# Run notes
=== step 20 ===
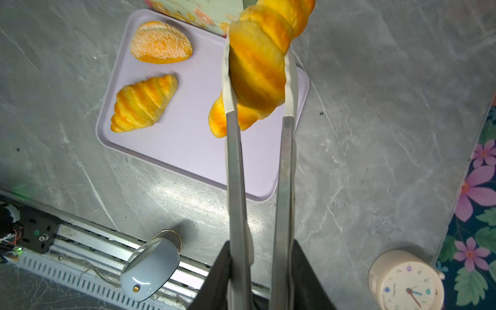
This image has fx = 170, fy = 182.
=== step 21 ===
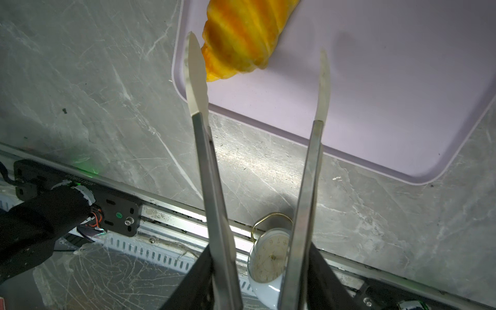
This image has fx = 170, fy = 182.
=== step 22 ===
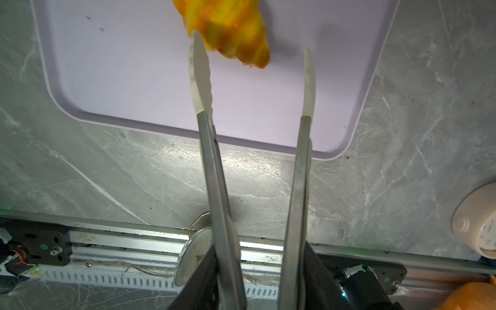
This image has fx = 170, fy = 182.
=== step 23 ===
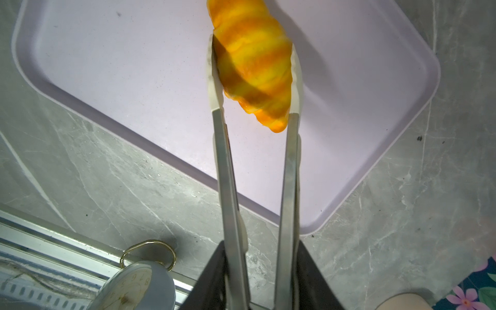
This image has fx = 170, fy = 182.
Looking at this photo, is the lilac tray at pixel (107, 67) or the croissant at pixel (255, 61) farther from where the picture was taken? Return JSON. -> {"result": "lilac tray"}
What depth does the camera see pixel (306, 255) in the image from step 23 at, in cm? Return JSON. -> {"result_cm": 8.0}
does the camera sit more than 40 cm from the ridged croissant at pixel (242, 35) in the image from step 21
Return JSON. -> {"result": false}
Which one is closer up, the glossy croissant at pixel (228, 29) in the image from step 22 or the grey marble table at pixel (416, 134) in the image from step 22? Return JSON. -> {"result": "glossy croissant"}
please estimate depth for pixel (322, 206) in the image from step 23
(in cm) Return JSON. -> {"result_cm": 25.8}
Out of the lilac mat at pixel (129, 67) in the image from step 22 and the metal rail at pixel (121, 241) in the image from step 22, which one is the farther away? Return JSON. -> {"result": "metal rail"}
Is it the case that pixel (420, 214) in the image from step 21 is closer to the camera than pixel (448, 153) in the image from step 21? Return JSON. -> {"result": false}
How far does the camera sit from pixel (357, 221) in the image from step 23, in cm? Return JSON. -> {"result_cm": 27.8}
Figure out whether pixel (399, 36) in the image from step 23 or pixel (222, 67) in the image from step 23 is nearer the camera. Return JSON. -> {"result": "pixel (222, 67) in the image from step 23"}
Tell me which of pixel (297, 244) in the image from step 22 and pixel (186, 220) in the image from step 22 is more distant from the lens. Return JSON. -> {"result": "pixel (186, 220) in the image from step 22"}
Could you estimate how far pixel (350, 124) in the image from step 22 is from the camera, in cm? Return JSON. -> {"result_cm": 24.5}
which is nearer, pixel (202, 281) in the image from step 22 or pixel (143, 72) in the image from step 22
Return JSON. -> {"result": "pixel (202, 281) in the image from step 22"}
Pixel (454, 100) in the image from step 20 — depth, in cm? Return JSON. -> {"result_cm": 36.6}
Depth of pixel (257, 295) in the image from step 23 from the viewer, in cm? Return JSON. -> {"result_cm": 30.4}
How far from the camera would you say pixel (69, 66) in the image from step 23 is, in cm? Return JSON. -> {"result_cm": 17.2}
